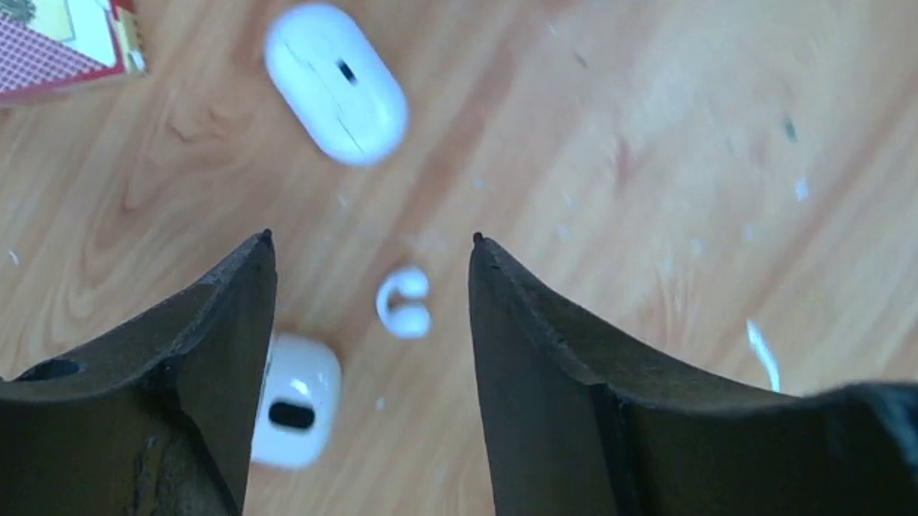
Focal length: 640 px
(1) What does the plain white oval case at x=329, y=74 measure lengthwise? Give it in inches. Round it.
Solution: 3in
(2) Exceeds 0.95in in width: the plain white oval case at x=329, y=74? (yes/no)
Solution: Yes
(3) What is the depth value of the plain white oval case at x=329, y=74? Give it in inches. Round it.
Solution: 9in
